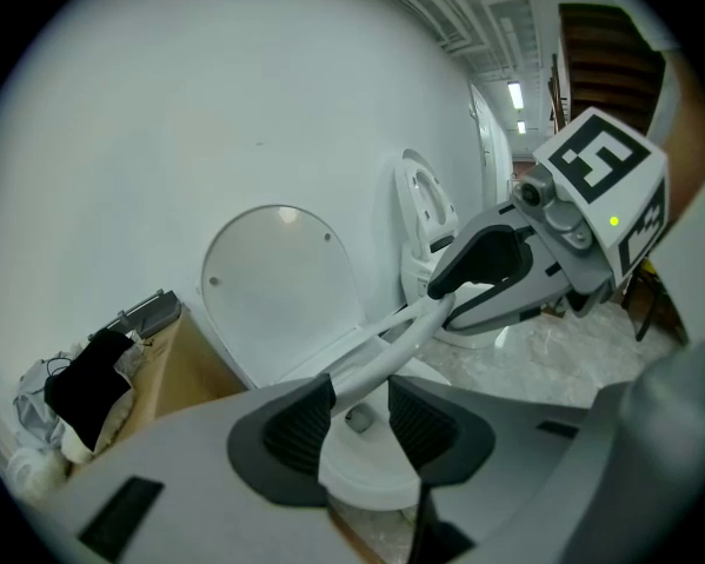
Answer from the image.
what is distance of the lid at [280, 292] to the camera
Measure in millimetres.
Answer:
388
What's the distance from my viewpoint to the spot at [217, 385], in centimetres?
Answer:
35.0
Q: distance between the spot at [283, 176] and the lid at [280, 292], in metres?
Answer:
0.422
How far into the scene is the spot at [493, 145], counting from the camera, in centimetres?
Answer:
226.2
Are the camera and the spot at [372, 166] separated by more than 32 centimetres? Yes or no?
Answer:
yes
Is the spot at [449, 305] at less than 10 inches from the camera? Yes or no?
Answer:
yes
